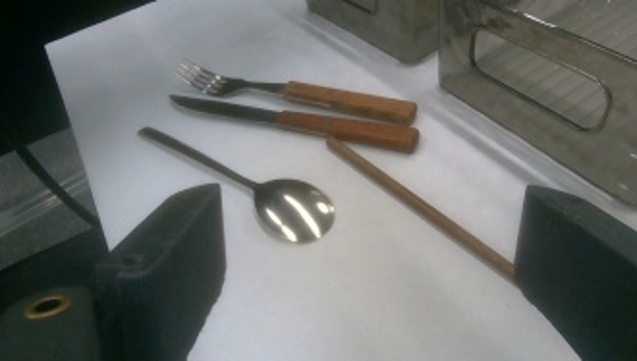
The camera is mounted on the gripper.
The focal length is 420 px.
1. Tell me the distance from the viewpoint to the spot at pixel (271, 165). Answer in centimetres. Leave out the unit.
27.7
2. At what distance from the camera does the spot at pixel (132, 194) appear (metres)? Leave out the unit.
0.285
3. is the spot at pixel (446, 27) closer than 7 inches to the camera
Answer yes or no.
no
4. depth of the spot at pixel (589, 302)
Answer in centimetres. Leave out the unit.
7.5
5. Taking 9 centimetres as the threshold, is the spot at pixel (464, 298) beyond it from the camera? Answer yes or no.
yes
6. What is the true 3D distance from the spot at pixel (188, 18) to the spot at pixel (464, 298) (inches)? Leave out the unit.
15.2
